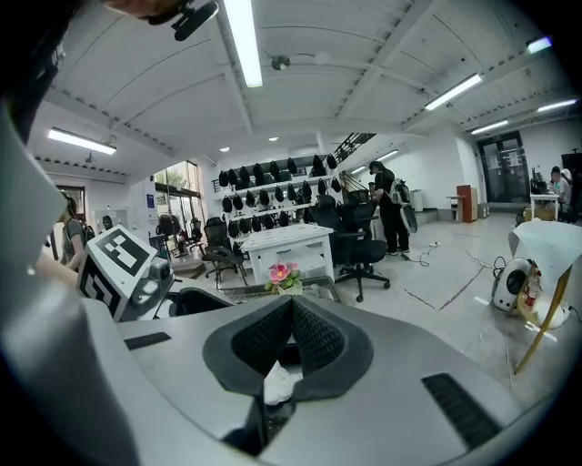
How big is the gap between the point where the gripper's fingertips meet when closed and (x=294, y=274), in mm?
314

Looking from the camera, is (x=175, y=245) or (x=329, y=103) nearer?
(x=329, y=103)

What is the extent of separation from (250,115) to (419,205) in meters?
5.24

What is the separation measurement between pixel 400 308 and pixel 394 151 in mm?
5205

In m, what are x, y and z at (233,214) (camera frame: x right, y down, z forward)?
(-1.012, -0.246, 2.267)

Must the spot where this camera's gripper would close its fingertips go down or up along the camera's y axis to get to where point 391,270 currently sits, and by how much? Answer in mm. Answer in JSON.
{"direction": "down", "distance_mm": 492}

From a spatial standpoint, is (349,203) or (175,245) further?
(175,245)

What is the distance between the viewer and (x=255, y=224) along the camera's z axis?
87.13 inches

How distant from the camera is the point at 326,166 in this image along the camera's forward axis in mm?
2363

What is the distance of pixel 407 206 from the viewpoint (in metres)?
1.67

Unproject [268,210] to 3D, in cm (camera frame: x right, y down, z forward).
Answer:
(-38.1, -29.5, 223.9)

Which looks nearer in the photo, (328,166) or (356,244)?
(356,244)

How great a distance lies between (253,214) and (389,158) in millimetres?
5350

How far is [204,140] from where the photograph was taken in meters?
2.51

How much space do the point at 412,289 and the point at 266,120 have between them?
3621 millimetres

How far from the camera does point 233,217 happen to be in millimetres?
2243

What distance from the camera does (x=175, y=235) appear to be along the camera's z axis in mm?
4450

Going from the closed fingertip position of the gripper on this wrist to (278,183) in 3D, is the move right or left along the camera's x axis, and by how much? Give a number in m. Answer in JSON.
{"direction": "left", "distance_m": 0.207}

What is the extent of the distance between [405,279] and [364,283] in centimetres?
48.3

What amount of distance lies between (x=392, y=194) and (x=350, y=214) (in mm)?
866

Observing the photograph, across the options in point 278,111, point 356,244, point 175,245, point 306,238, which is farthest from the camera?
point 175,245

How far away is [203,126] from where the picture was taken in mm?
2031

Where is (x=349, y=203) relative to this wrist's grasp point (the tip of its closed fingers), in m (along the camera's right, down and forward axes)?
(0.691, -0.351, 1.438)

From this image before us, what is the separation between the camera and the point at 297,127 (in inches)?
101.75

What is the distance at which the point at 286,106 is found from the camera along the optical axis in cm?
208.6

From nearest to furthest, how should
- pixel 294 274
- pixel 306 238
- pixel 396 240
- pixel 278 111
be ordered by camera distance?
pixel 294 274
pixel 306 238
pixel 396 240
pixel 278 111

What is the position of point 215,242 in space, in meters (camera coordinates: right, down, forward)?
(-1.641, 0.299, 2.716)
